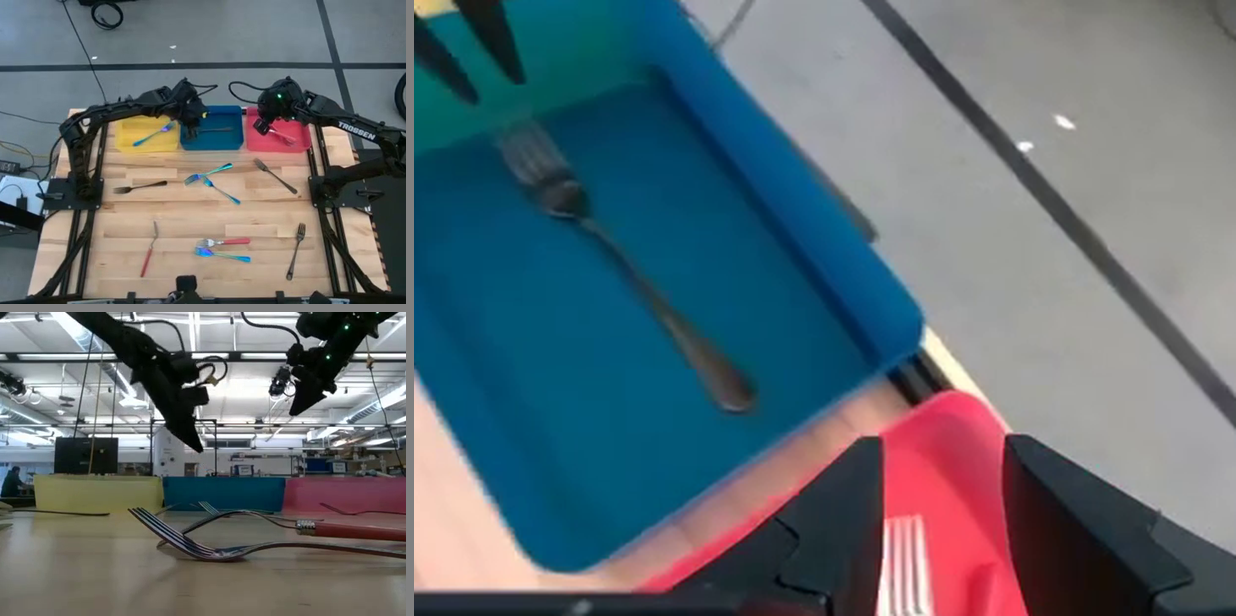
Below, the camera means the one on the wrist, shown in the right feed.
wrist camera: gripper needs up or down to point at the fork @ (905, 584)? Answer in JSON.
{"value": "down"}

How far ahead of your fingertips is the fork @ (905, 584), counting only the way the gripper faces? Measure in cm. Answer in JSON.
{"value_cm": 14.9}

